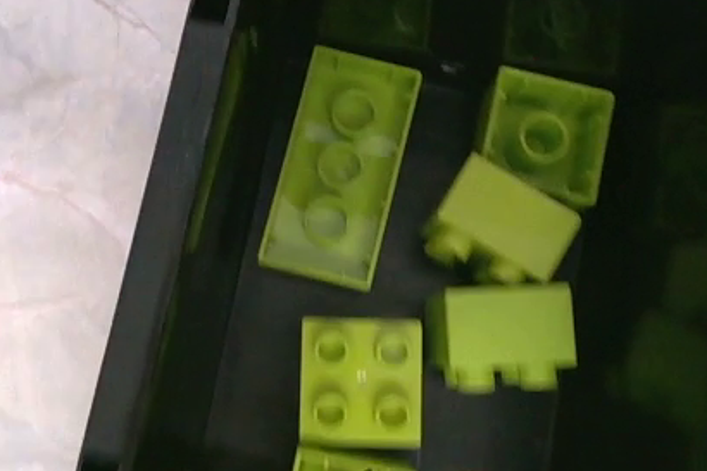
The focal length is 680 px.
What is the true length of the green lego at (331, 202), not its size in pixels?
Probably 63 mm.

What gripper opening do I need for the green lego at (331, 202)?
I'd say 31 mm.

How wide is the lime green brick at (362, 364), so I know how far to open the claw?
Probably around 31 mm.

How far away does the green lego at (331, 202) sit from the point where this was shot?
188 mm, roughly.

